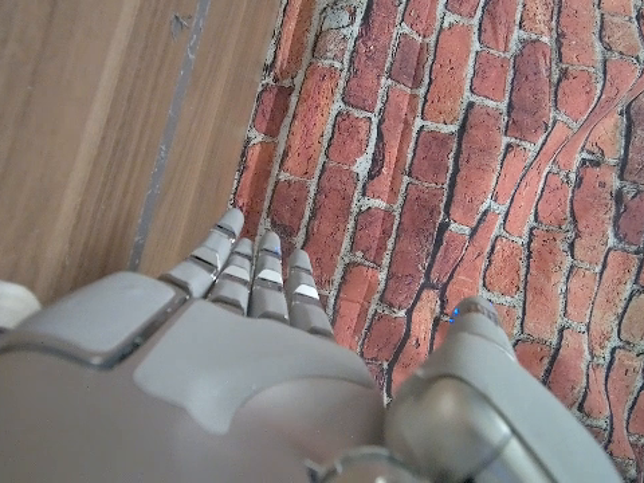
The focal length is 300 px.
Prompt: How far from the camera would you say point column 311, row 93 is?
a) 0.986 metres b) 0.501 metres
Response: b)

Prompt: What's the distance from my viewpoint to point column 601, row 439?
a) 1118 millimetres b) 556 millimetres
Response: b)

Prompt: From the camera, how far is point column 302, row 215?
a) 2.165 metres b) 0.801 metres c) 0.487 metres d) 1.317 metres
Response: c)

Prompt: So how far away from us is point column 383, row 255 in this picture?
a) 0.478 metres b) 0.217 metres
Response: a)

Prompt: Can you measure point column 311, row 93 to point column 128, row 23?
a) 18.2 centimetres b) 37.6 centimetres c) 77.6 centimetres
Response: b)

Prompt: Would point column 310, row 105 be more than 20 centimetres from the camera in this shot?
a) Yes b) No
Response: a)

